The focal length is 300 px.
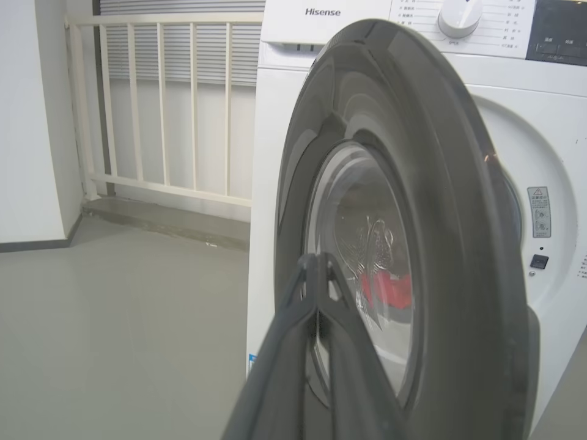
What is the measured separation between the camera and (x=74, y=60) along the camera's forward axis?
169.7cm

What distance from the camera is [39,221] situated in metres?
1.50

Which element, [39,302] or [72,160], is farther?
[72,160]

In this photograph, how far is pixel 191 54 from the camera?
1.55 metres

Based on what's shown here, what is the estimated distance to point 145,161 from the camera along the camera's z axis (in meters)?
1.83

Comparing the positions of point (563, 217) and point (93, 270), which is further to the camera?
point (93, 270)

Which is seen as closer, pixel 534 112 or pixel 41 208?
pixel 534 112

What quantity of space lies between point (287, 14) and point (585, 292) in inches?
25.68

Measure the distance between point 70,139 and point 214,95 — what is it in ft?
2.73

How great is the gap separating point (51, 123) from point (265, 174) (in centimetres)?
143.9

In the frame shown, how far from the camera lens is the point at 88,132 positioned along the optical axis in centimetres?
184.6

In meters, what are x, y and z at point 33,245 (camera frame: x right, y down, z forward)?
(-1.273, 0.125, 1.515)

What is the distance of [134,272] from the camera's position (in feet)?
4.45

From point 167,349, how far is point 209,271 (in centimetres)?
54.0

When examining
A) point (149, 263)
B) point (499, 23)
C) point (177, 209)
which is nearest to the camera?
point (499, 23)

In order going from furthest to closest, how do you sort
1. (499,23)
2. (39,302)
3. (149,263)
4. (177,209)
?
(177,209)
(149,263)
(39,302)
(499,23)

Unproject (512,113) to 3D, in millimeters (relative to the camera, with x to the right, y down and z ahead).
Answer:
(315, -154, 405)

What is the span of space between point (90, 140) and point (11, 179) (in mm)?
539

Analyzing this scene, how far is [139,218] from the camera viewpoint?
182.0cm

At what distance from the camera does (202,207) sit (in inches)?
74.06

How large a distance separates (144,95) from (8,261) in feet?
3.43

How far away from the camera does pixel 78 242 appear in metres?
1.66

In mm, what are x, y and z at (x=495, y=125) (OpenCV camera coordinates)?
(303, -142, 425)
